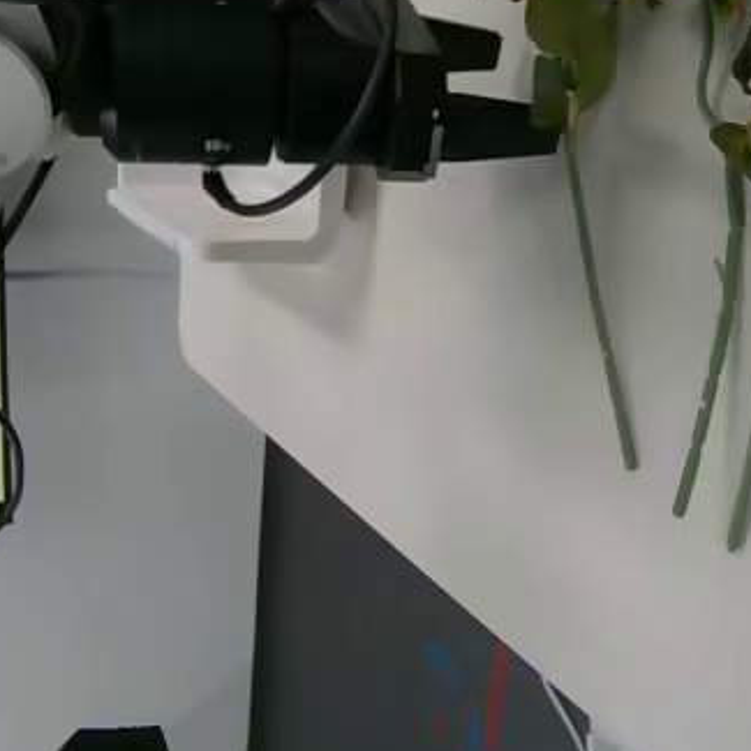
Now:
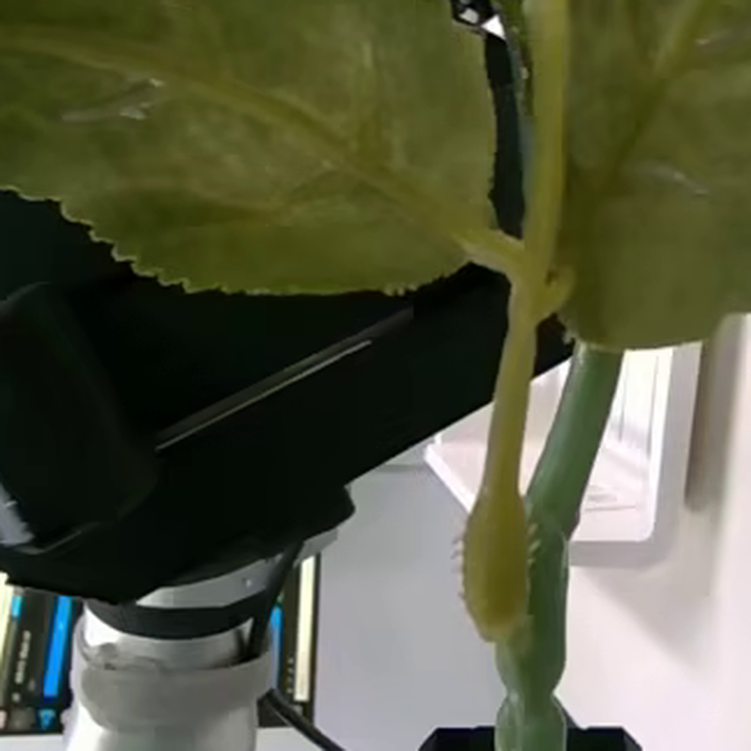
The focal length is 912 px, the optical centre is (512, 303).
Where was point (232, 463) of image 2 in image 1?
out of view
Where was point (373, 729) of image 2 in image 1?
[80, 534]
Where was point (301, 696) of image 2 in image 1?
out of view
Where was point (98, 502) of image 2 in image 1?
out of view
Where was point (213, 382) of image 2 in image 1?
out of view
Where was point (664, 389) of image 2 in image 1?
hidden
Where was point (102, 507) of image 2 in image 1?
out of view
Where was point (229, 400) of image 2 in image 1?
out of view
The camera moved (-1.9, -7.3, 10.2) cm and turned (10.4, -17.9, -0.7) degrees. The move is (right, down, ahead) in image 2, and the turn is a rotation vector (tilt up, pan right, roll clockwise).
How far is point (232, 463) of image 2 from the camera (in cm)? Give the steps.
In image 1: out of view, so can't triangulate
Estimated depth ≈ 14.4 cm
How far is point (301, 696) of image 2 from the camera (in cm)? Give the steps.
In image 1: out of view, so can't triangulate
Estimated depth ≈ 178.6 cm
